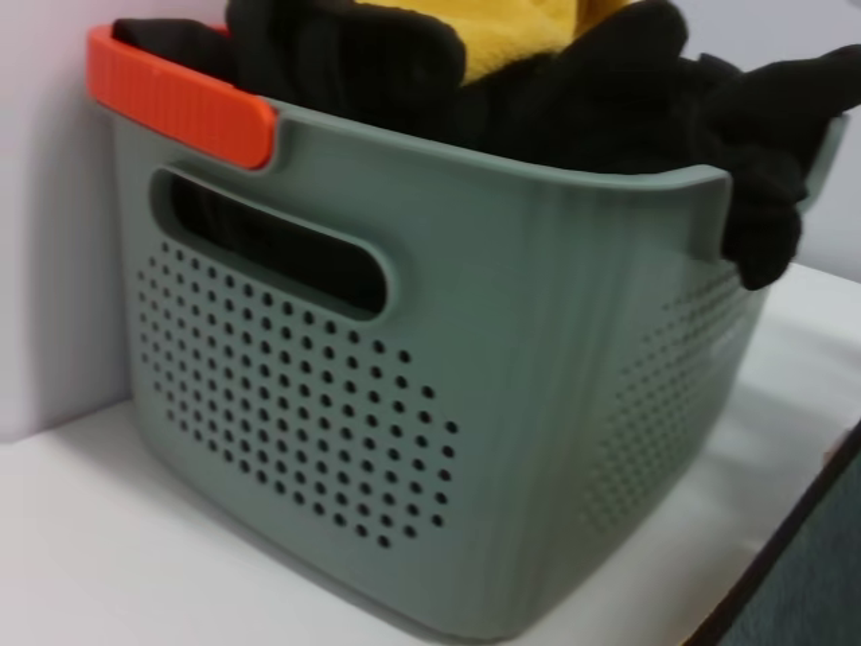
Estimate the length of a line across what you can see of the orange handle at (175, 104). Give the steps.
Real size ≈ 2.6 cm
Opposite edges: (161, 134), (192, 69)
Apparent size = √((192 - 161)² + (134 - 69)²) = 72 px
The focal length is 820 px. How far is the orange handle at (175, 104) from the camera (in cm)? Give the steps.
Distance from the camera = focal length × real size / apparent size = 820 × 2.6 / 72 = 29.6 cm
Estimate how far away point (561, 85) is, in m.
0.274
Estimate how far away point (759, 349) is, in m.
0.636
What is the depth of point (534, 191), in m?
0.222
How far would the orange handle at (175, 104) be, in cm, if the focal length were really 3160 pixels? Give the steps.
Distance from the camera = focal length × real size / apparent size = 3160 × 2.6 / 72 = 114.1 cm
